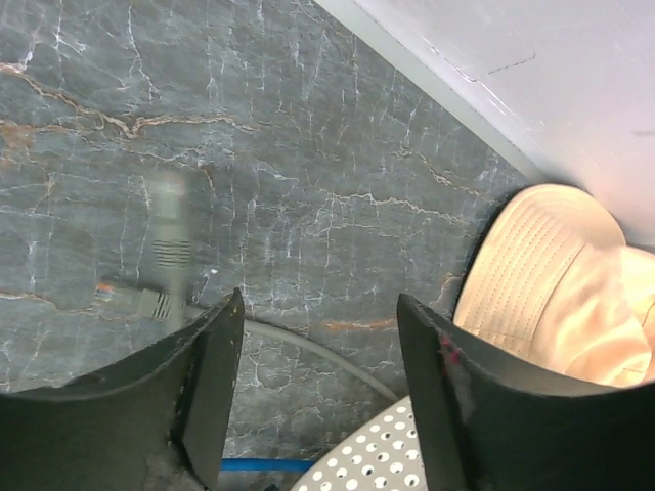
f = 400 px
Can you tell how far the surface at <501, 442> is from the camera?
6.0 centimetres
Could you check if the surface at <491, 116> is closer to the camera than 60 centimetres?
Yep
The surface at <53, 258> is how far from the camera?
18.5 centimetres
